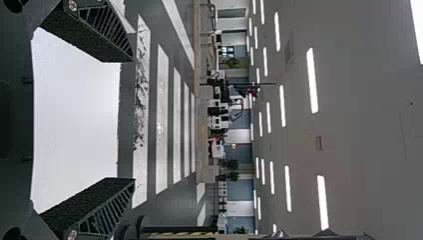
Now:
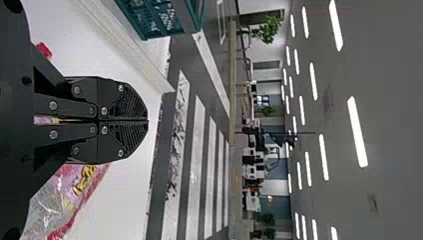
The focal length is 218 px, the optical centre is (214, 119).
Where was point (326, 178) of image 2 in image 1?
[283, 125]
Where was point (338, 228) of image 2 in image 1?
[291, 166]
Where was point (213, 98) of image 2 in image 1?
[177, 47]
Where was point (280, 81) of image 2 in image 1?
[246, 31]
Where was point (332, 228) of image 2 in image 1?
[286, 167]
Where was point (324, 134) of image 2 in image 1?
[284, 85]
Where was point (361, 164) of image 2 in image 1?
[313, 111]
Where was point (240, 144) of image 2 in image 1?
[206, 96]
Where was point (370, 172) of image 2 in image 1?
[320, 117]
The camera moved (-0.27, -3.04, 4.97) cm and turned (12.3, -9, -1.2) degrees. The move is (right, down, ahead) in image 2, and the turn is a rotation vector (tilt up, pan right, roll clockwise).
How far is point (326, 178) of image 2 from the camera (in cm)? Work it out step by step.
Same point in image 1: (283, 125)
Lens distortion: small
Corrected for the turn = (283, 125) rotated by (-12.3, 9, 1.2) degrees = (325, 177)
Disparity in x = 325 - 326 = -1 px, too small to triangulate
Estimated depth ≈ 581.7 cm
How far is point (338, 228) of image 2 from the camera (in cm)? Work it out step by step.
Same point in image 1: (291, 166)
Lens distortion: small
Corrected for the turn = (291, 166) rotated by (-12.3, 9, 1.2) degrees = (339, 226)
Disparity in y = 226 - 228 = -2 px, too small to triangulate
Estimated depth ≈ 498.3 cm
